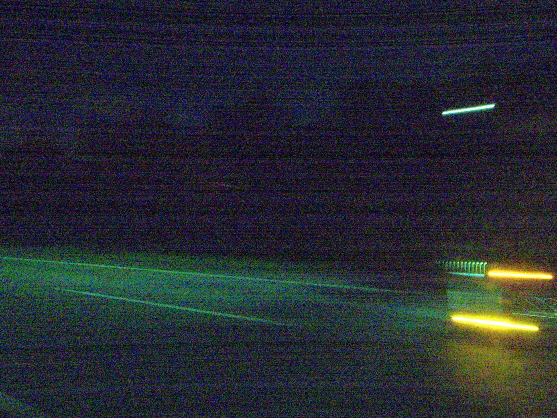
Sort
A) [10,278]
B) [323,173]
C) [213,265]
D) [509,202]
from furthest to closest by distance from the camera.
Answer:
[323,173] > [213,265] > [10,278] > [509,202]

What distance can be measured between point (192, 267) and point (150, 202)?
1692 centimetres

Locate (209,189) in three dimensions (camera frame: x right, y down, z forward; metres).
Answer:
(-4.60, -1.23, 26.88)

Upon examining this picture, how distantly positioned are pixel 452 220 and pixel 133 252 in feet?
50.0

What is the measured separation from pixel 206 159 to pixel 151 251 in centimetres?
1008

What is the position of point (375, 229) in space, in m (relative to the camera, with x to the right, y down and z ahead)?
(3.99, 0.82, 15.96)

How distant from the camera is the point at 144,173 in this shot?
32.1 meters

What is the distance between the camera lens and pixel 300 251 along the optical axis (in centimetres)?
1478

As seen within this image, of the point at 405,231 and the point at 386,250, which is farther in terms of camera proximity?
the point at 405,231

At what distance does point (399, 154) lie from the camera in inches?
714

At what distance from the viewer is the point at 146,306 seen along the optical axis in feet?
25.0

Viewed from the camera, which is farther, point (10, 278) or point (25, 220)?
point (25, 220)

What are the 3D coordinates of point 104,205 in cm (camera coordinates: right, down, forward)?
(-1427, -25, 3367)

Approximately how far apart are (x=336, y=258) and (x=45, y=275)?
922 cm

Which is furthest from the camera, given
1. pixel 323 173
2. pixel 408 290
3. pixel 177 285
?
pixel 323 173

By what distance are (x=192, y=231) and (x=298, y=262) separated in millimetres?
9939

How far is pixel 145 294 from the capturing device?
8908 mm

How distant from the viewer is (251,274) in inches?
496

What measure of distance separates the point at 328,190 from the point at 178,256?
7.66m

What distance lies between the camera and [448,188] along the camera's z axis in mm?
16101

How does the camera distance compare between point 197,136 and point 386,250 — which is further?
point 197,136

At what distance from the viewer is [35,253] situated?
73.7 ft

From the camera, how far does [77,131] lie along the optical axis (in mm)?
38940
